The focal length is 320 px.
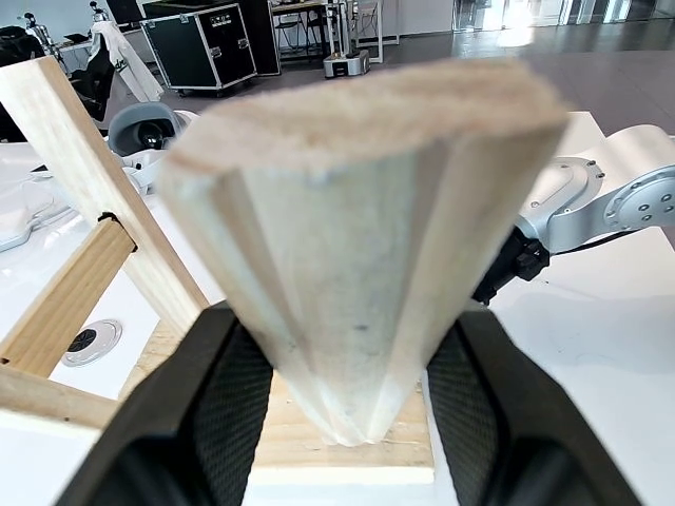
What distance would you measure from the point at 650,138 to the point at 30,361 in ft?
1.262

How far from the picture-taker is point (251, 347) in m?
0.072

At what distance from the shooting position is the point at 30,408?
0.478 ft

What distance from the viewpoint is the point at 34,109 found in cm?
17.0

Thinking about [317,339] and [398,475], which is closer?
[317,339]

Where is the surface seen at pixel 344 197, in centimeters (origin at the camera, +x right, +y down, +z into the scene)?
(0.0, -1.0, 4.1)

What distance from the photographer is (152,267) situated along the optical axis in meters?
0.233

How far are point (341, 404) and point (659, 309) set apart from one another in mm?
327

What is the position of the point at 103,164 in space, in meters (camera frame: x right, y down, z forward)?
(-0.143, -0.066, 0.191)

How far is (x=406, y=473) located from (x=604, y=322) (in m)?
0.212

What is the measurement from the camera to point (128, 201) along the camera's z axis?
8.05 inches

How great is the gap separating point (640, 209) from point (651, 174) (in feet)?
0.080

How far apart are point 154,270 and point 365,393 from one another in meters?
0.209

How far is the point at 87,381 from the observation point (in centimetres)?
27.5

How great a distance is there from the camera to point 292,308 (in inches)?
2.33

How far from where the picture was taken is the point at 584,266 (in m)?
0.317

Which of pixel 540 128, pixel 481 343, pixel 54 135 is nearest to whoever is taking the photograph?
pixel 540 128

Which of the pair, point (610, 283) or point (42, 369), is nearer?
point (42, 369)

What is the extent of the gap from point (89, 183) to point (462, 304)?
0.233 metres

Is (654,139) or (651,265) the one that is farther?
(651,265)

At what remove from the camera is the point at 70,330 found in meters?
0.174

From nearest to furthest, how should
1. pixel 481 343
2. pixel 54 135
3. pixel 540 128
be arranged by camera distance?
pixel 540 128 < pixel 481 343 < pixel 54 135

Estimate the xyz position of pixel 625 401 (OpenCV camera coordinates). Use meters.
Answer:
(0.199, 0.089, 0.225)
